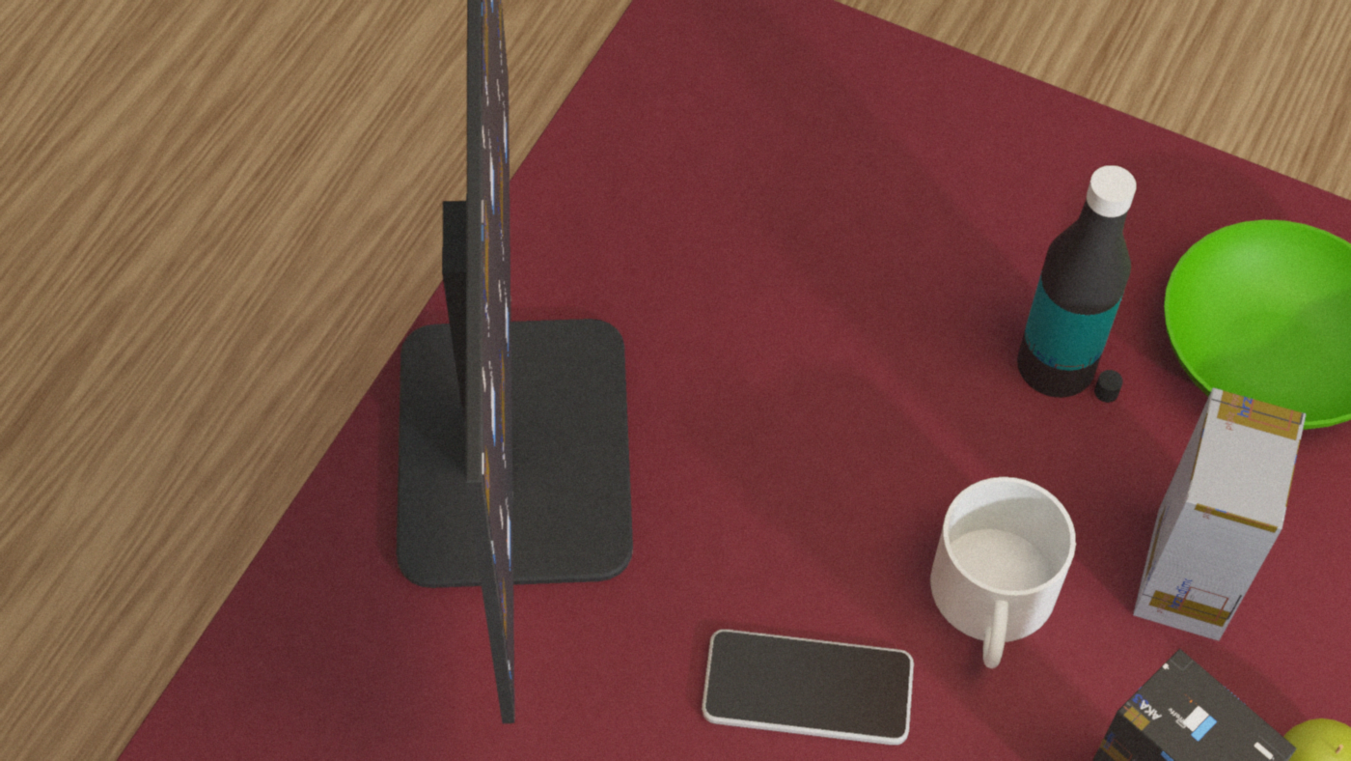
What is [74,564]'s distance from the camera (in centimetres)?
232.6

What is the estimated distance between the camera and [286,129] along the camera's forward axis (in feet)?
8.651

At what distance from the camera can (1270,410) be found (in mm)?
1401

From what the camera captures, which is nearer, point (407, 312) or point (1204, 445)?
point (1204, 445)

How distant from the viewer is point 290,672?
4.871 ft

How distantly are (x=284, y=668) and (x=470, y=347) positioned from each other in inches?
18.32

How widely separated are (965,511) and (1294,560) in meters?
0.249

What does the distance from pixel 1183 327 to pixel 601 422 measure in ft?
1.475

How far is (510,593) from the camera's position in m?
1.330

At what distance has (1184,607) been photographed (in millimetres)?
1482

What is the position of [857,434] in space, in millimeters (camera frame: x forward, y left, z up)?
(1589, -136, -40)

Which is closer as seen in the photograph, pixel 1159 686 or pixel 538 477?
pixel 1159 686

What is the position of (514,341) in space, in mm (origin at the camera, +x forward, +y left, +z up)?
(1616, 122, 30)

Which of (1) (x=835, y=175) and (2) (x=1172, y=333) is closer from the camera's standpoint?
(2) (x=1172, y=333)

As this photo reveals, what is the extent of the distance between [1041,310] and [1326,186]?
47.84 inches

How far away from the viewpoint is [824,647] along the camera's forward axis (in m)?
1.490

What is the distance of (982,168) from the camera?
1.718m
